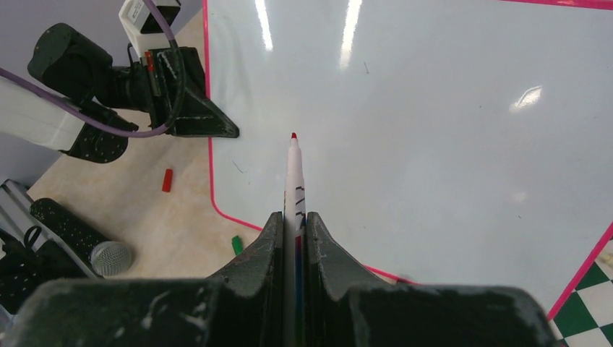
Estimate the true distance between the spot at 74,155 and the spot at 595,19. 52.0 cm.
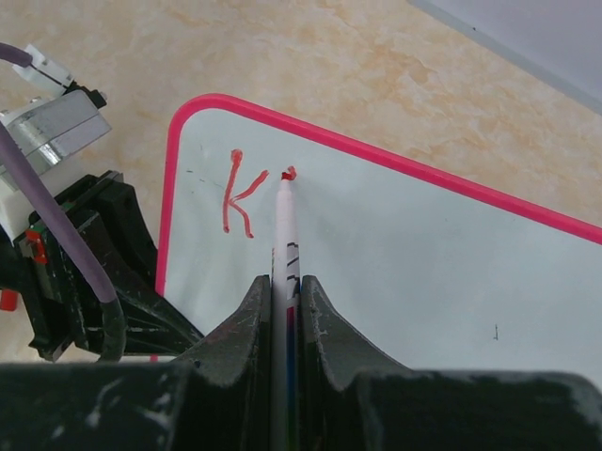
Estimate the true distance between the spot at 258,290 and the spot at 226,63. 40.7 cm.
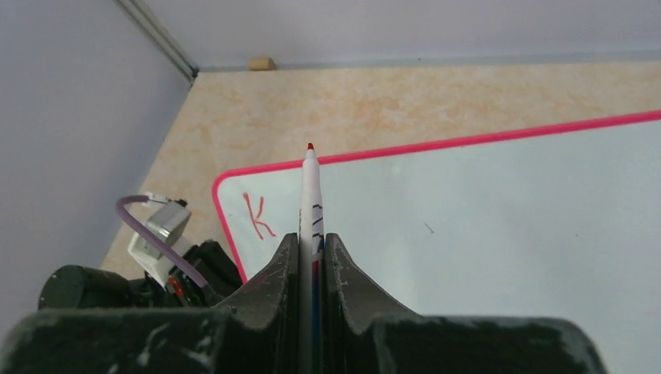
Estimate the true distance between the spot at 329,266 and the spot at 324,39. 62.9 cm.
